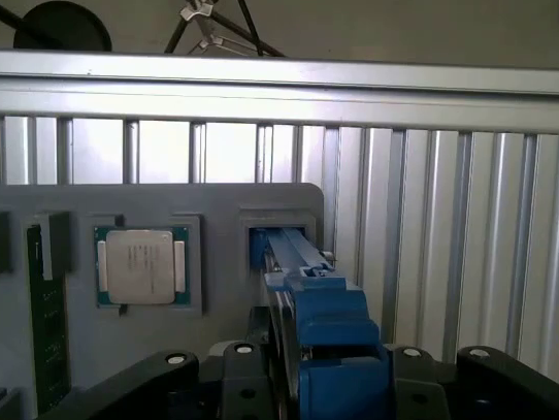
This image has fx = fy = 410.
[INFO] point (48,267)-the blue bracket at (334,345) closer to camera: The blue bracket at (334,345).
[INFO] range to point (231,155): 24.0cm.
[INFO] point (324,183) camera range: 24.5cm.
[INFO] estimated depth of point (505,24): 104.4cm.
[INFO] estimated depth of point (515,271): 25.7cm.
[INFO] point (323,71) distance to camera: 23.9cm.
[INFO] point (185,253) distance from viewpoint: 22.5cm.
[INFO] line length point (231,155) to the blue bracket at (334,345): 15.4cm.
